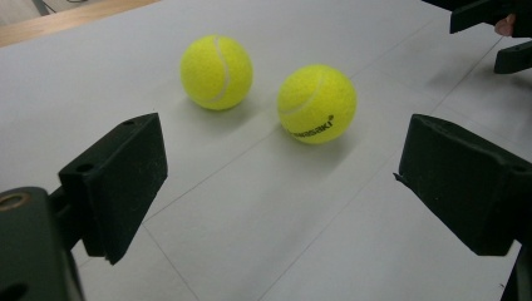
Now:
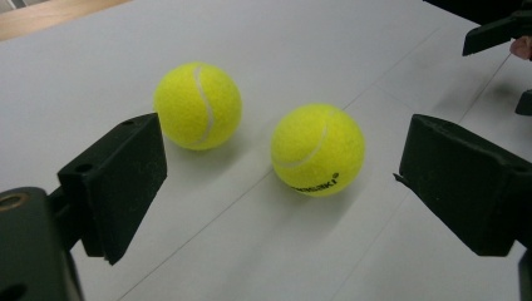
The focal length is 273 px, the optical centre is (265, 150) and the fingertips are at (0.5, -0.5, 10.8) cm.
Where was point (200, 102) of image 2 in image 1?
[219, 63]
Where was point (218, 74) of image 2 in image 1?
[234, 43]
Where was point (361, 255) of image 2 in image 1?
[356, 192]
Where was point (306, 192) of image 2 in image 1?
[307, 137]
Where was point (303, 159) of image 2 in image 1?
[303, 104]
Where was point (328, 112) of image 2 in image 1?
[324, 67]
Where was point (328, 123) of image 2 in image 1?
[323, 75]
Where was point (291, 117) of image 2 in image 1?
[294, 74]
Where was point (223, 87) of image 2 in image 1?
[238, 52]
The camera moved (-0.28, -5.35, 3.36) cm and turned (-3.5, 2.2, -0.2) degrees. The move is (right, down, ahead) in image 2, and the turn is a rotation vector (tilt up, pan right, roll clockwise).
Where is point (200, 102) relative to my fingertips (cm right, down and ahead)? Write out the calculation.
In image 1: (219, 63)
Lens distortion: small
Without the rotation = (219, 63) rotated by (3.5, -2.2, 0.2) degrees = (207, 43)
Disparity in y = 43 − 102 = -59 px
Pixels from centre = 43 − 150 = -107 px
Depth = (focal length × move down − pixels from centre × move ahead) ÷ disparity = (273 × (-5.35) − (-107) × 3.36) ÷ (-59) = (-1460.55 − (-359.52)) ÷ (-59) = -1101.03 ÷ (-59) = 18.7 cm
Right of the camera = (x − centre x) × depth ÷ focal length = (200 − 265) × 18.7 ÷ 273 = -4.5 cm
Down from the camera = (y − centre y) × depth ÷ focal length = (102 − 150) × 18.7 ÷ 273 = -3.3 cm
Offset = (right, down, depth) − fingertips = (-4.5, -3.3, 18.7) − (0.5, -0.5, 10.8) = (-5.0, -2.8, 7.9) cm
Would closing now pinch that exact spot? no
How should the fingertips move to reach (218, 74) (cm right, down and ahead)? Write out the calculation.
In image 1: (234, 43)
Lens distortion: small
Without the rotation = (234, 43) rotated by (3.5, -2.2, 0.2) degrees = (223, 23)
Disparity in y = 23 − 74 = -51 px
Pixels from centre = 23 − 150 = -127 px
Depth = (focal length × move down − pixels from centre × move ahead) ÷ disparity = (273 × (-5.35) − (-127) × 3.36) ÷ (-51) = (-1460.55 − (-426.72)) ÷ (-51) = -1033.83 ÷ (-51) = 20.3 cm
Right of the camera = (x − centre x) × depth ÷ focal length = (218 − 265) × 20.3 ÷ 273 = -3.5 cm
Down from the camera = (y − centre y) × depth ÷ focal length = (74 − 150) × 20.3 ÷ 273 = -5.7 cm
Offset = (right, down, depth) − fingertips = (-3.5, -5.7, 20.3) − (0.5, -0.5, 10.8) = (-4.0, -5.2, 9.5) cm
Would closing now pinch that exact spot? no
